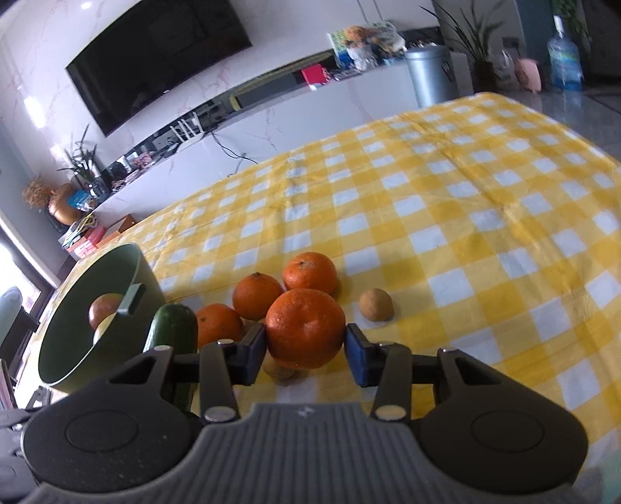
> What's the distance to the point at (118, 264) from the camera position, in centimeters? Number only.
31.8
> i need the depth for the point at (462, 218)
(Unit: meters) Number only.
0.241
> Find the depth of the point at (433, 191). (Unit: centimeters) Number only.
28.4
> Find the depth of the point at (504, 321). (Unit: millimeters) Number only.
162
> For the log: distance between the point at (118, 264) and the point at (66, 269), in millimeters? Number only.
2723
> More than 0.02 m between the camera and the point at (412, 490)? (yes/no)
yes
